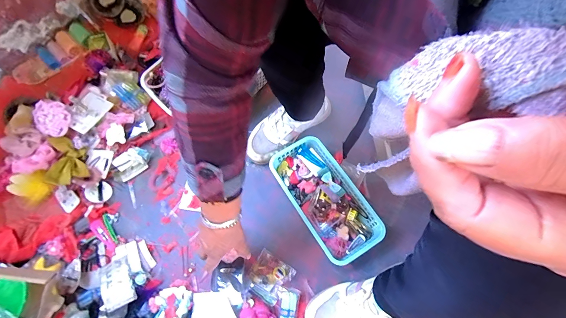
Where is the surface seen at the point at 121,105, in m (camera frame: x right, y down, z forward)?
(-0.412, -0.136, 0.728)

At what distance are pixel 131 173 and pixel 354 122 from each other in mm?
549

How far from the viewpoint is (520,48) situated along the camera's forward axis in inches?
3.86

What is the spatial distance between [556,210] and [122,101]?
82.6 centimetres

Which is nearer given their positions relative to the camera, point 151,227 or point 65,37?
point 151,227

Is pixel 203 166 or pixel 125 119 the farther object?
pixel 125 119

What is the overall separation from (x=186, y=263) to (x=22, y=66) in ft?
2.494

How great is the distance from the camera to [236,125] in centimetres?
34.2

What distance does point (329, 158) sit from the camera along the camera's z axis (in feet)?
2.101

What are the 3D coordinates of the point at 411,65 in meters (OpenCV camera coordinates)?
(0.059, -0.043, 0.130)

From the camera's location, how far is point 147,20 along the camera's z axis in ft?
2.789

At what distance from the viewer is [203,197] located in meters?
0.375

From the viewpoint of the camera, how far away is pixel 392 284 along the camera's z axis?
1.386ft

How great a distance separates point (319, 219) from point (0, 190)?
727 millimetres

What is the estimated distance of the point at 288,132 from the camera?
0.640m

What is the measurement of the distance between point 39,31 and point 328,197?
2.956 feet

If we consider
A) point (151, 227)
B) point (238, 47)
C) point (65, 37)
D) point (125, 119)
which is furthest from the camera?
point (65, 37)

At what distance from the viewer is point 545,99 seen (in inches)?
3.81

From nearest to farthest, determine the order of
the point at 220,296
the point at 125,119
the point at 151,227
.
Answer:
1. the point at 220,296
2. the point at 151,227
3. the point at 125,119

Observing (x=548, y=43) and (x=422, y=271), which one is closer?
(x=548, y=43)

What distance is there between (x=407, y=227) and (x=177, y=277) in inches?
19.34

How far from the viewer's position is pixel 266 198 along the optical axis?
65.2 centimetres

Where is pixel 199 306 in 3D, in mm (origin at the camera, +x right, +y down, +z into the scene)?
(-156, 278, 538)
